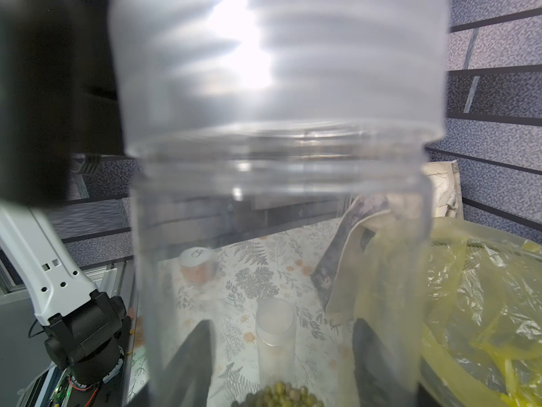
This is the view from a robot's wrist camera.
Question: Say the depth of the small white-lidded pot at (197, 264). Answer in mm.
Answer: Maybe 114 mm.

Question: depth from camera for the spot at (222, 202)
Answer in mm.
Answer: Approximately 117 mm.

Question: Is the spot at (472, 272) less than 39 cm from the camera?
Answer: Yep

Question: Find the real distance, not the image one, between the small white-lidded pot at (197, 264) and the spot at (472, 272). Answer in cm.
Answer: approx 30.7 cm

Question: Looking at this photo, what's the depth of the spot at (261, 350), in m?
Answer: Around 0.101 m.

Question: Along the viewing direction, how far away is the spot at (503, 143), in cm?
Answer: The depth is 46.2 cm.

